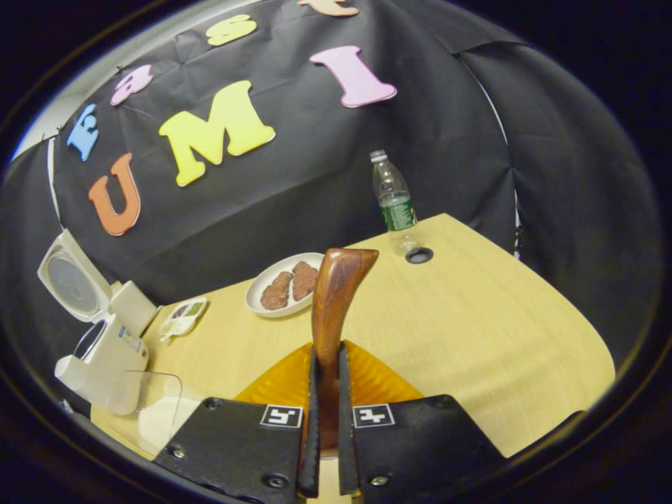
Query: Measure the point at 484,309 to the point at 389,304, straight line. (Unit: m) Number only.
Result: 0.144
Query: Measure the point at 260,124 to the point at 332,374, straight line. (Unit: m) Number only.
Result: 0.684
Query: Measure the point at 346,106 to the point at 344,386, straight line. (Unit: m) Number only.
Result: 0.682
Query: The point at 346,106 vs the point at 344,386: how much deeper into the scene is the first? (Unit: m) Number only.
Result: 0.427
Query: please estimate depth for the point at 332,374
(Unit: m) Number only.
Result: 0.110
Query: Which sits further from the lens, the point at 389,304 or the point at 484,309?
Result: point at 389,304
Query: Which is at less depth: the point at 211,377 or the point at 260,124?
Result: point at 211,377
